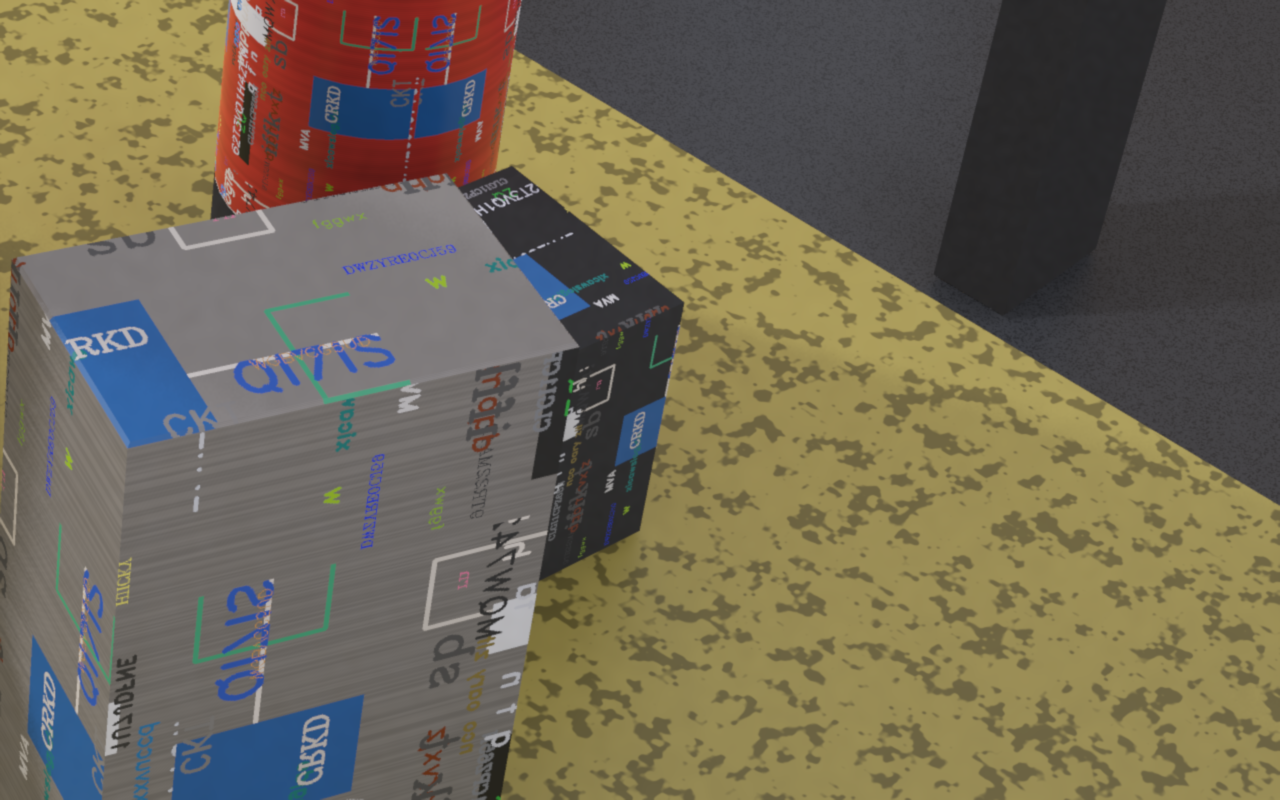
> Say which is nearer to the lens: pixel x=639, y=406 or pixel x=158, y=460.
Pixel x=158, y=460, I think.
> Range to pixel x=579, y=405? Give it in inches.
Somewhere near 34.8 inches.
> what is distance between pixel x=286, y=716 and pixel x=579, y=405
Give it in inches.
approx 6.6 inches
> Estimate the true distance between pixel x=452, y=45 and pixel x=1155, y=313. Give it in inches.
approx 69.3 inches
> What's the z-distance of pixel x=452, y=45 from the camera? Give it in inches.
Depth: 35.8 inches.
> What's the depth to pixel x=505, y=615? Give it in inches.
Estimated at 29.8 inches.
